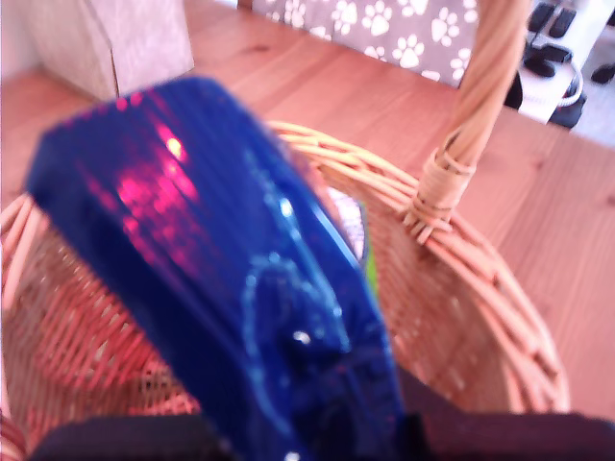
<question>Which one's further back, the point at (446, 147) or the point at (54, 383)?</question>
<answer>the point at (54, 383)</answer>
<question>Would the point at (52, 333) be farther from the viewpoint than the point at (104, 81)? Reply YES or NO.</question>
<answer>NO</answer>
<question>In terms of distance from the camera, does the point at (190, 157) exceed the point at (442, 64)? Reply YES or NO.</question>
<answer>NO</answer>
